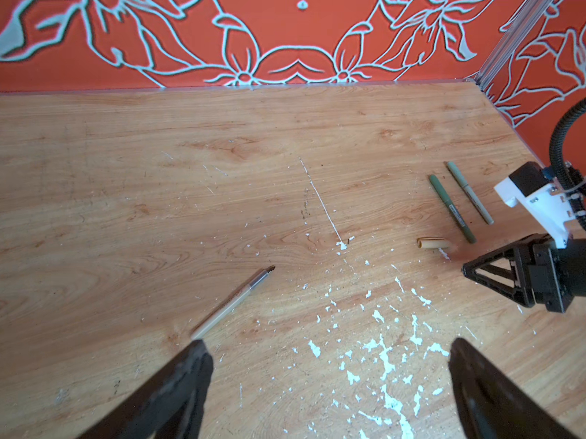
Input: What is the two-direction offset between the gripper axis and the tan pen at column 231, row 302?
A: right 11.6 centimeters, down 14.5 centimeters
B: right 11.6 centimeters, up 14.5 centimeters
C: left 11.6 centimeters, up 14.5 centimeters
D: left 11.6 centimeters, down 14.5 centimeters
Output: D: left 11.6 centimeters, down 14.5 centimeters
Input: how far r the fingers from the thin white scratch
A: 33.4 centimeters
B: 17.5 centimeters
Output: A: 33.4 centimeters
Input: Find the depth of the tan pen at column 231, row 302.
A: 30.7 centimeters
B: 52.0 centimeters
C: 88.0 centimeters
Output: A: 30.7 centimeters
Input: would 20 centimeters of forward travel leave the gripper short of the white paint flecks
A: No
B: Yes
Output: A: No
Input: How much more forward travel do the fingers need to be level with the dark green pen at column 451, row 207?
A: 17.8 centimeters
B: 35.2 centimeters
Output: B: 35.2 centimeters
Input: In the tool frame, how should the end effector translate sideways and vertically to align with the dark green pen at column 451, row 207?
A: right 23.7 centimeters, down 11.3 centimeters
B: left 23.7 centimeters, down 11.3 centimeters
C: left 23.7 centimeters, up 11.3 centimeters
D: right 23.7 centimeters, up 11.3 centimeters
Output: A: right 23.7 centimeters, down 11.3 centimeters
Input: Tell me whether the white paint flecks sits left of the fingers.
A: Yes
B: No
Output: B: No
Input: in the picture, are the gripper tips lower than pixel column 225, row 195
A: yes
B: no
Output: A: yes
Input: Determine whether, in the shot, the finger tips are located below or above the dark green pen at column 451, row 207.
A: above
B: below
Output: B: below
